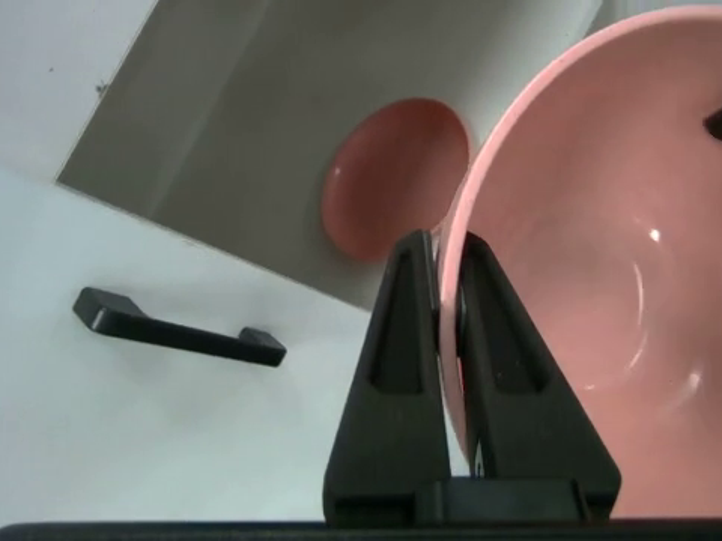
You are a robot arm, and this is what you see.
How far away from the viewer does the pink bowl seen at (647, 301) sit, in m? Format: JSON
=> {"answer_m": 0.168}
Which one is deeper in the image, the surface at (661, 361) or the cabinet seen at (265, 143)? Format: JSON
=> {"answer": "cabinet seen at (265, 143)"}
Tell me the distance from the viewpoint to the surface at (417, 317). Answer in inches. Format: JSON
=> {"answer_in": 3.6}
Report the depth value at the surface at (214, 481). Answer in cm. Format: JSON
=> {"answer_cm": 31.1}
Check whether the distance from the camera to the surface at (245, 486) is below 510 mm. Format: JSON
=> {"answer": true}
